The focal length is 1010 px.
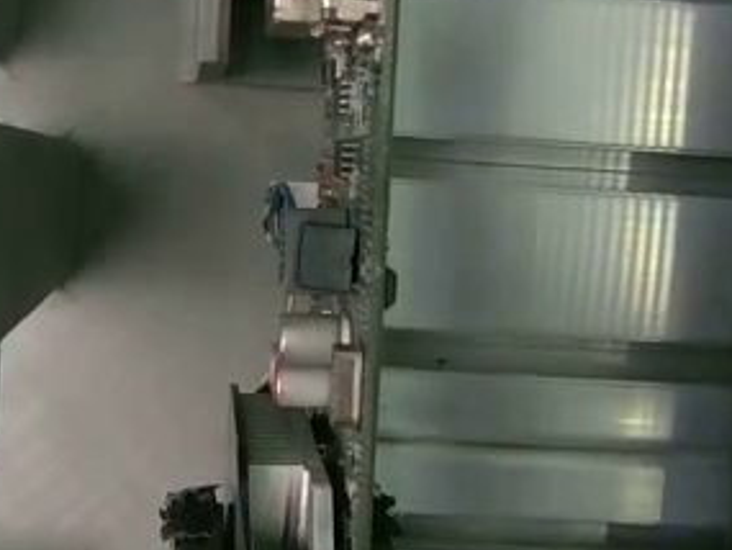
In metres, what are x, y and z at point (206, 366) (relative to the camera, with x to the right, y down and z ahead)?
(-0.033, 0.019, 0.204)

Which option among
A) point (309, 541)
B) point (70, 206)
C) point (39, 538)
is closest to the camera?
point (309, 541)

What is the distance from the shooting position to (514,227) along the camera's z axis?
0.216m

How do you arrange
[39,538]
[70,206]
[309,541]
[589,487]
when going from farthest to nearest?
[589,487] > [39,538] > [70,206] > [309,541]

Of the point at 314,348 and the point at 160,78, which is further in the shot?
the point at 160,78

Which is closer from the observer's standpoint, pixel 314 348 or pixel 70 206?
pixel 314 348

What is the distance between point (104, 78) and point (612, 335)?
117 mm

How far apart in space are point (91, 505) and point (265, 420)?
79 millimetres

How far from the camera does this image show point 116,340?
0.658ft

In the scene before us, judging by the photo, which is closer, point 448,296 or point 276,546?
point 276,546

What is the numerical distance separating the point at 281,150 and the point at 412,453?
70mm

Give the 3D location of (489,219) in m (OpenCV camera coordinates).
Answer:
(0.025, -0.012, 0.215)

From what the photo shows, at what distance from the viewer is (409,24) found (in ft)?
0.680

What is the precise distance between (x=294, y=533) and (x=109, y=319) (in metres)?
0.089

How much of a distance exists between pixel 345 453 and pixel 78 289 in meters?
0.092

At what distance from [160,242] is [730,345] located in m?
0.121

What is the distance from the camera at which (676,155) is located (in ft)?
0.717

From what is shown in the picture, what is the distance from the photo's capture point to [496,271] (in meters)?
0.216

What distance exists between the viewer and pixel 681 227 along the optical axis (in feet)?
0.724

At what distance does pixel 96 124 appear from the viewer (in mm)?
195

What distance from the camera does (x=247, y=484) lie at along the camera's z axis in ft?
0.418

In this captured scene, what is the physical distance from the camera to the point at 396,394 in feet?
0.710

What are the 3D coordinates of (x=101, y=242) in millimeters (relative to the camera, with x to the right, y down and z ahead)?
(-53, -6, 198)
